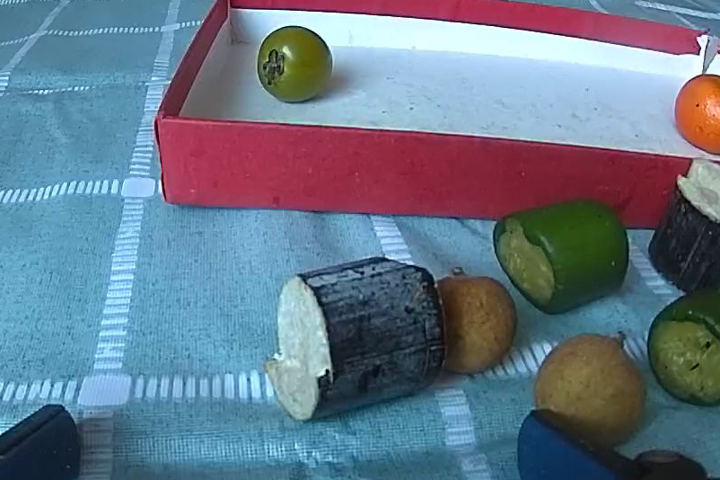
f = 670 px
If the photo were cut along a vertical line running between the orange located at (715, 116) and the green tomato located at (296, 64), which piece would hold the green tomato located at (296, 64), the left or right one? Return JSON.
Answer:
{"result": "left"}
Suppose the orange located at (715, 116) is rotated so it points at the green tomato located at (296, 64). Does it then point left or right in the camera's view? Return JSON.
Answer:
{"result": "left"}
